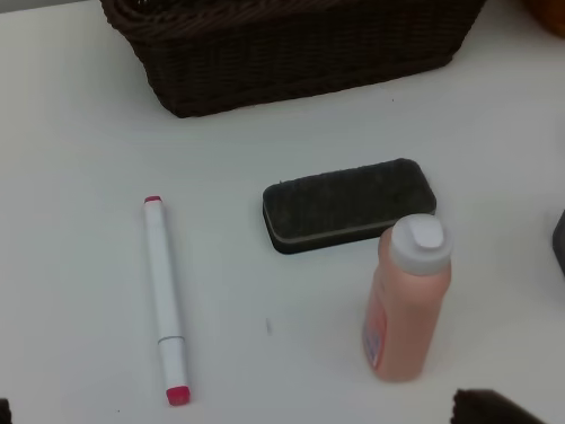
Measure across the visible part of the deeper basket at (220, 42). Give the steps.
True size ~ 25.2 cm
Edges: (132, 46), (460, 46)
Apparent size = 460 - 132 = 328 px
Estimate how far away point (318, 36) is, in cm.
48.9
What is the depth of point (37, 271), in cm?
45.5
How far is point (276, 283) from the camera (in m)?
0.438
